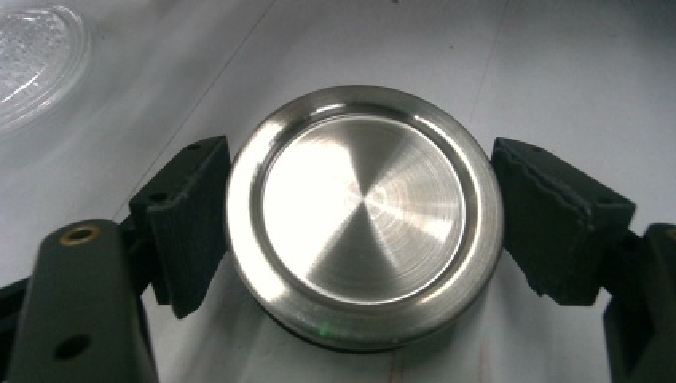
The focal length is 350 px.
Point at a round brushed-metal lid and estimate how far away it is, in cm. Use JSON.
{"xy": [364, 205], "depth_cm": 9.0}
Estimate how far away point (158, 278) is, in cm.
7.7
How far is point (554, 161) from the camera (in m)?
0.087
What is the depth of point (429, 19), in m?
0.181
